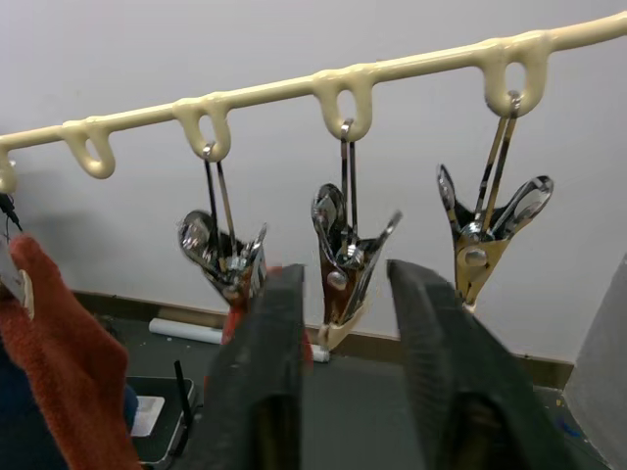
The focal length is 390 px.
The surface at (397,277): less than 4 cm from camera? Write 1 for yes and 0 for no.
0

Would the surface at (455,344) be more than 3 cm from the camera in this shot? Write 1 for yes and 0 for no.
1

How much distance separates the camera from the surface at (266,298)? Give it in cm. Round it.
Approximately 8 cm.

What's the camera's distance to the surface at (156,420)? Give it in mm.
841 mm from the camera.

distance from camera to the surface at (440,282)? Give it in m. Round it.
I'd say 0.09 m.

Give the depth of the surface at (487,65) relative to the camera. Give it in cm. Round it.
Depth: 13 cm.

